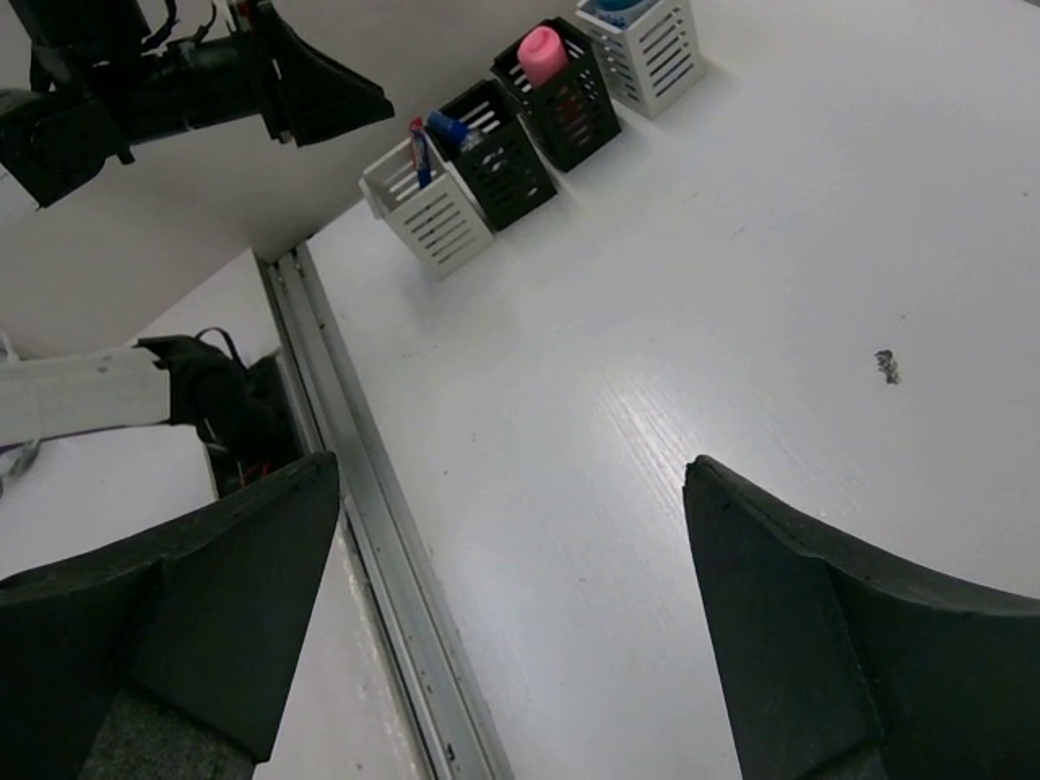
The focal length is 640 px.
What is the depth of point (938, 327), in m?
0.461
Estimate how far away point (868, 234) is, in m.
0.513
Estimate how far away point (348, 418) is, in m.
0.647
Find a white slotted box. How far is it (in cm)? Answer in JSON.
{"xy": [434, 218], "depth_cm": 61.7}
